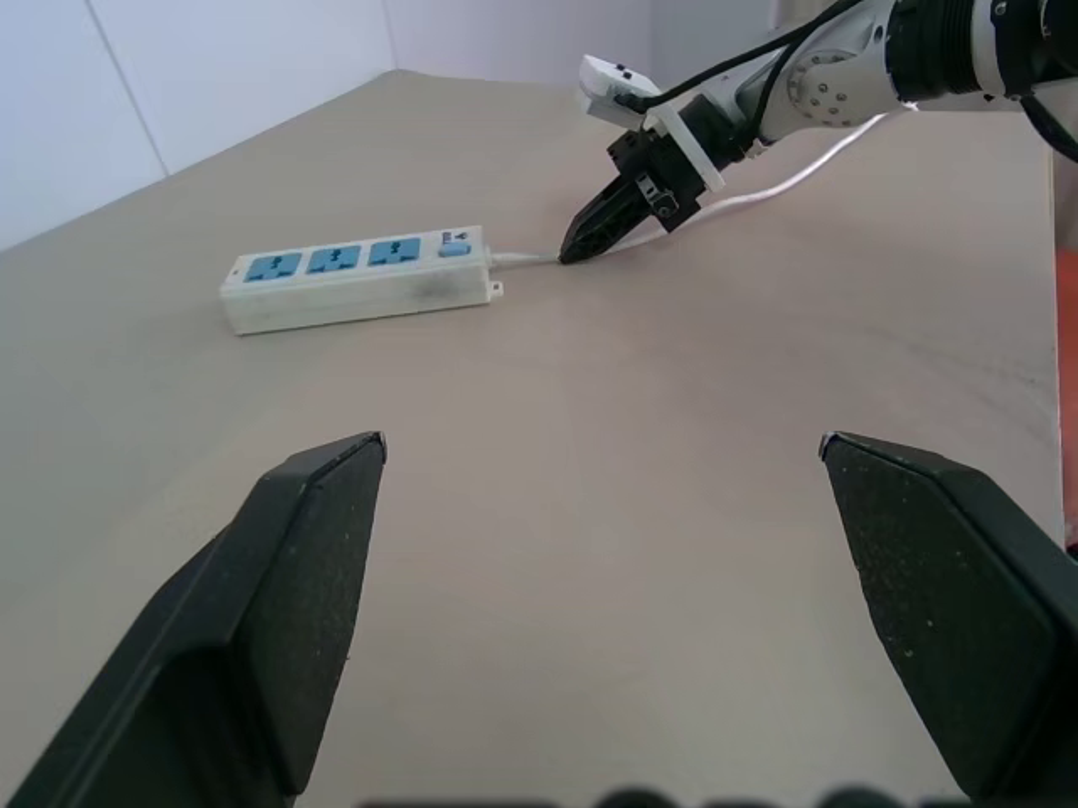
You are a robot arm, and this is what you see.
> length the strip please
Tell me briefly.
Best guess, 17.2 centimetres.
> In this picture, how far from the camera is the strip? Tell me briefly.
It's roughly 42.9 centimetres from the lens.
